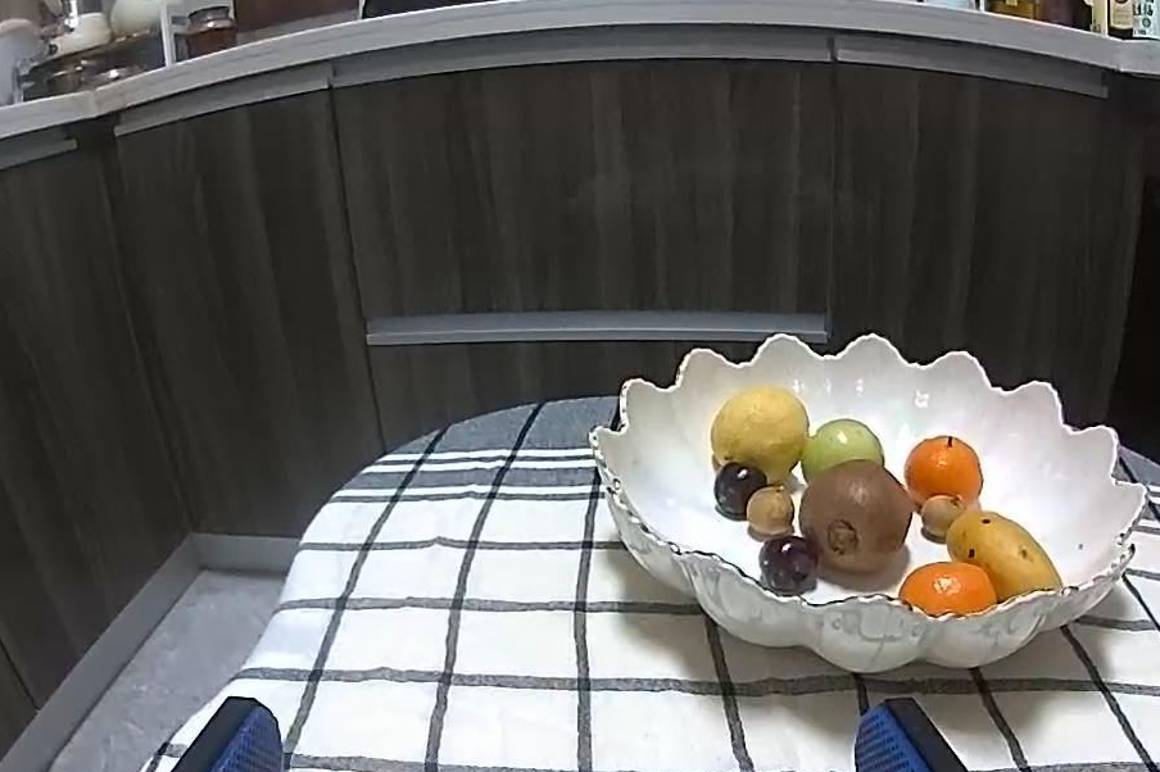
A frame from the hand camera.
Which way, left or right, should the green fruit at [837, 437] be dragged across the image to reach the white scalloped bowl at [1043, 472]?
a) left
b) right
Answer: b) right
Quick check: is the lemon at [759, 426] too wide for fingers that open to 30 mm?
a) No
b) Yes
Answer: b) Yes
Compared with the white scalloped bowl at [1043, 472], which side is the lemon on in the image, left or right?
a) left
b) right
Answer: a) left
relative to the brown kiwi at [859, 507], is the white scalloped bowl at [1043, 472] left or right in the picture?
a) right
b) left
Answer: a) right
